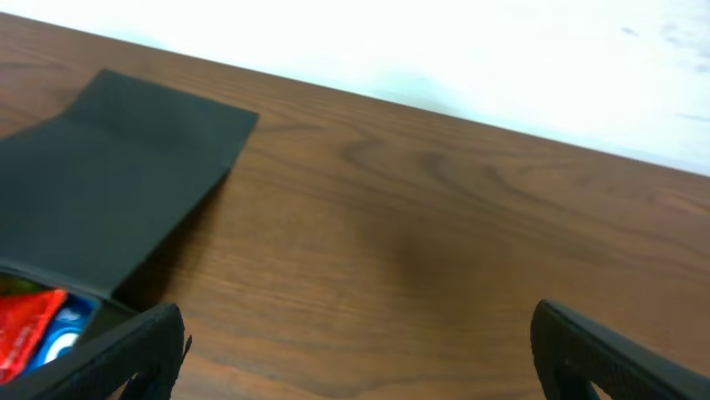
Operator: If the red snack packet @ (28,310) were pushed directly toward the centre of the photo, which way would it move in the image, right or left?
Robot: Right.
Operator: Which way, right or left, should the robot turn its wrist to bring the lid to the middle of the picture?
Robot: Left.
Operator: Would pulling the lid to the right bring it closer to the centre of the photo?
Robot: Yes.
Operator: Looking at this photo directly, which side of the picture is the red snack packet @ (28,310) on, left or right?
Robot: Left.
